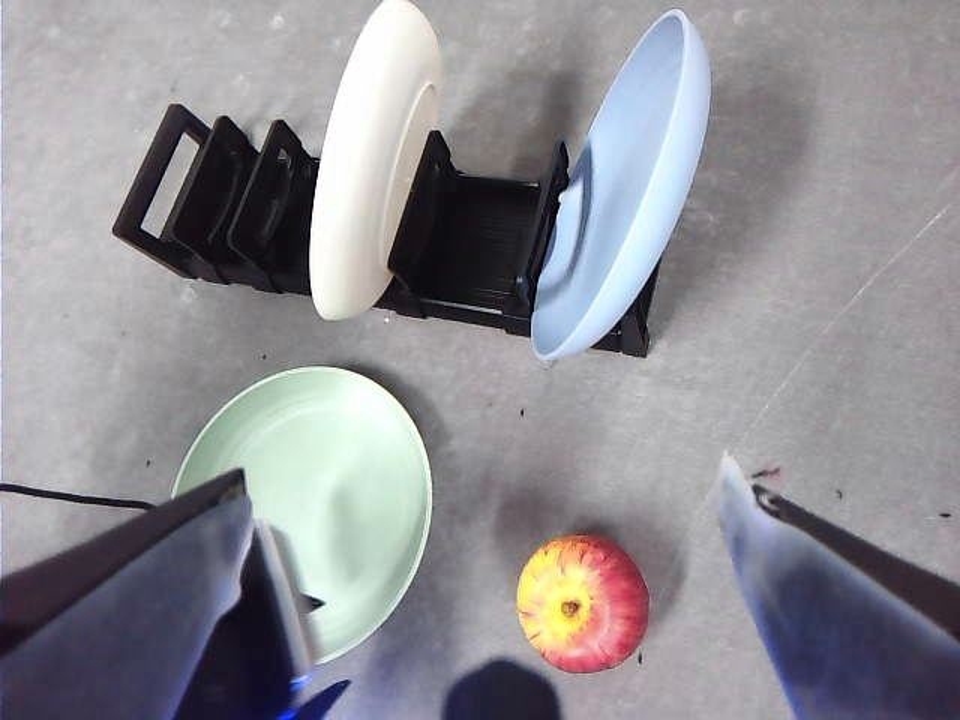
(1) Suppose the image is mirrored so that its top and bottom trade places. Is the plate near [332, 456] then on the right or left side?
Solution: Left.
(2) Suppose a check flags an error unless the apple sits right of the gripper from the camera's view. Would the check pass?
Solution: Yes.
